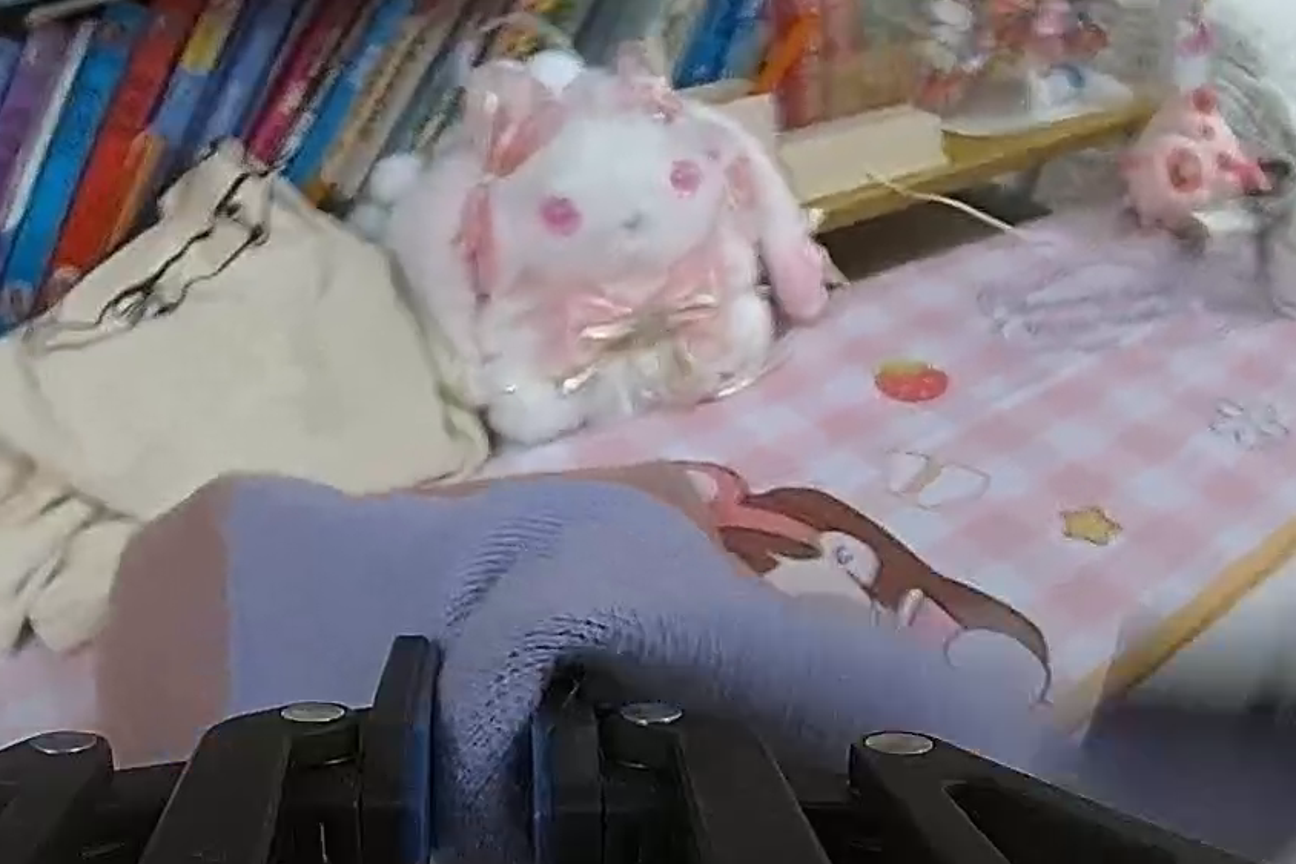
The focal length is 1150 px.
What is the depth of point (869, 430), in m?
0.528
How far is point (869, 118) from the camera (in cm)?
69.4
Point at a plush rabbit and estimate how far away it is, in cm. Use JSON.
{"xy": [595, 229], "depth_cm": 51.7}
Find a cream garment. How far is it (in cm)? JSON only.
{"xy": [211, 353], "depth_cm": 53.9}
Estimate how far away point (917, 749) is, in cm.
9.0
